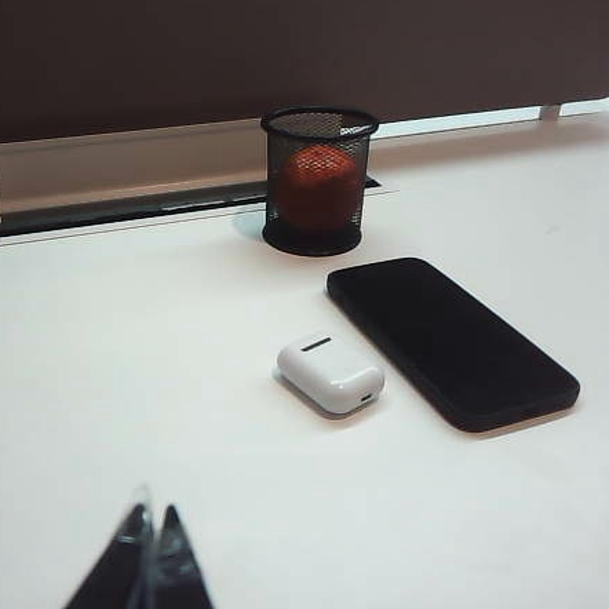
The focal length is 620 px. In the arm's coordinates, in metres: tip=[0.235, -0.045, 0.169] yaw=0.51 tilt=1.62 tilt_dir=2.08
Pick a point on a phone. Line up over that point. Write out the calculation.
Phone: at (451, 341)
Where the gripper would land: below the picture
Offset right in the picture: about 0.141 m
Offset up in the picture: about 0.254 m
Picture right, in the arm's axes = (cos(yaw), sin(yaw)) = (cos(0.51), sin(0.51)) = (0.873, 0.488)
Picture up, in the arm's axes = (-sin(yaw), cos(yaw)) = (-0.488, 0.873)
Move = offset right * picture right + offset up * picture up = 0.141 * (0.873, 0.488) + 0.254 * (-0.488, 0.873) = (-0.001, 0.291) m
Goal = tip + move = (0.235, -0.045) + (-0.001, 0.291) = (0.234, 0.246) m
Distance to move = sqrt((-0.001)^2 + 0.291^2) = 0.291 m
Lined up to begin with (within 0.02 m)? 0.291 >= 0.02, so no
